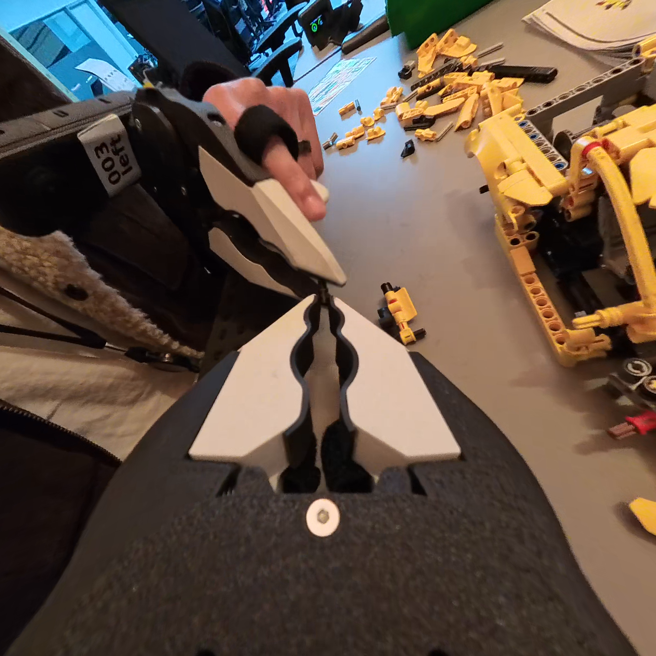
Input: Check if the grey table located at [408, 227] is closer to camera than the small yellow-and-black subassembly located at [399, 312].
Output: No.
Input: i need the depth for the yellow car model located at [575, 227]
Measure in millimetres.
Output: 141 mm.
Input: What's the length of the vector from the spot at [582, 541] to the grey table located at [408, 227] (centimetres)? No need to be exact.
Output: 21 cm.
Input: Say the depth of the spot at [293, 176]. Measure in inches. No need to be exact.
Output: 6 in.
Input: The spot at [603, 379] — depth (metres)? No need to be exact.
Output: 0.13 m.
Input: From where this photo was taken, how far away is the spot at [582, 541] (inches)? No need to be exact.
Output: 4 in.
